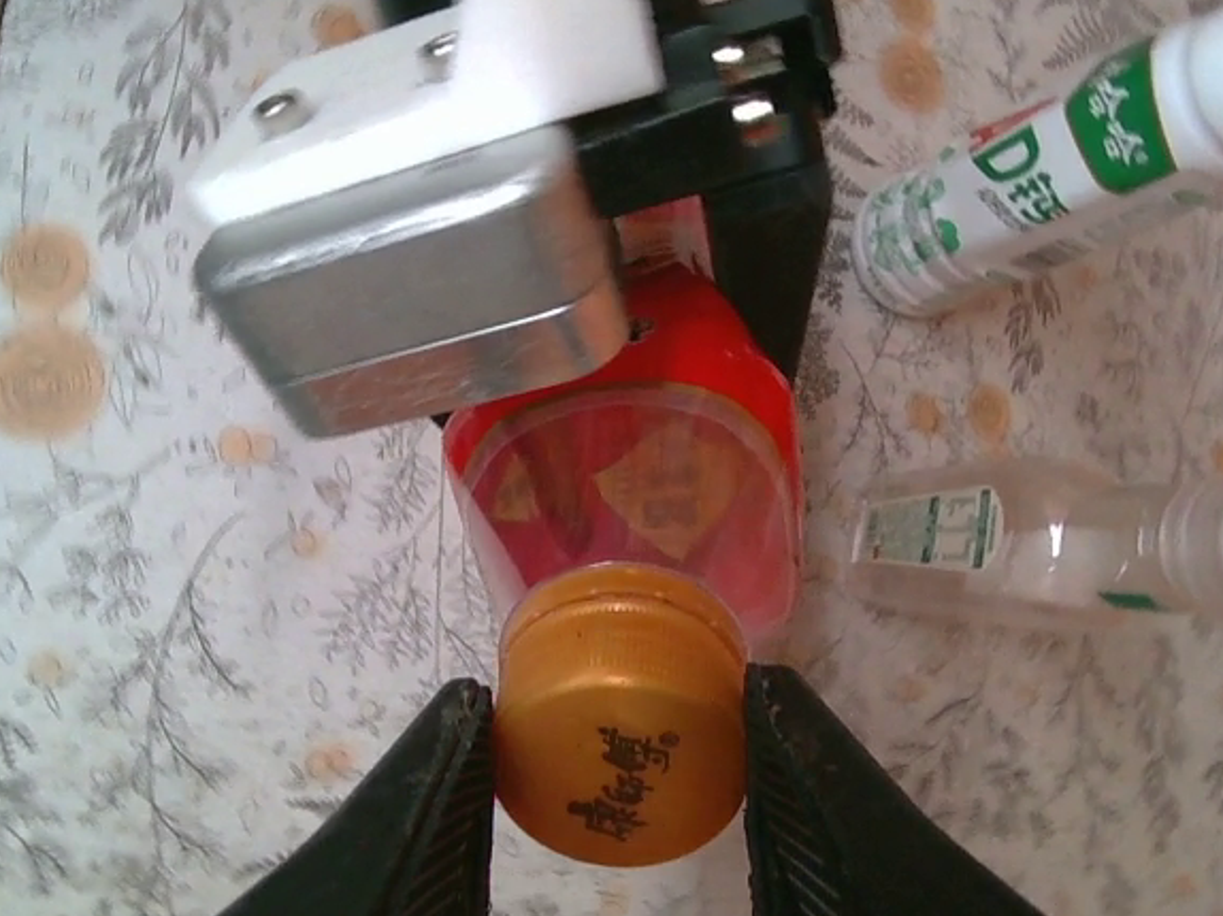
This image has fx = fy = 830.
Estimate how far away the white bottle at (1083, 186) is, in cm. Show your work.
Actual span ≈ 5.2 cm
Opposite edges: (1046, 102), (1106, 237)
Span in pixels = √((1106 − 1046)² + (237 − 102)²) = 148 px
Depth = focal length × actual span ÷ span in pixels = 830 × 5.2 ÷ 148 = 29.2 cm
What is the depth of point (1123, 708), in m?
0.411
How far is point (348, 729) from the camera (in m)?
0.296
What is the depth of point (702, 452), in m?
0.119
